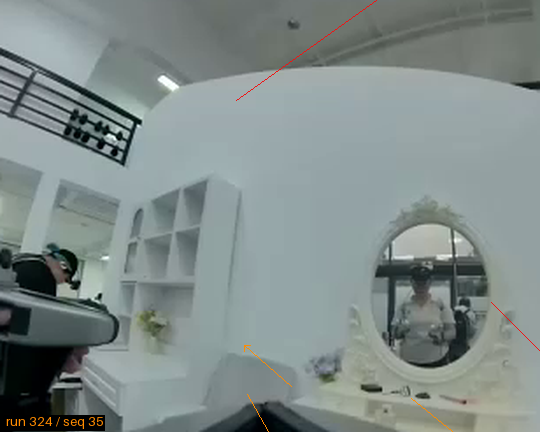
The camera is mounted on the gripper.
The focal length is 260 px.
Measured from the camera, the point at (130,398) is 90 centimetres away.
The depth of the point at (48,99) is 294 centimetres.
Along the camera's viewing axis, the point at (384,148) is 122 centimetres out.
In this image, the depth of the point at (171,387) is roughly 107 centimetres.
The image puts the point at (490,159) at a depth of 91 centimetres.
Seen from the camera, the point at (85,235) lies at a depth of 370 centimetres.
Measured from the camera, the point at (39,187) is 251 centimetres away.
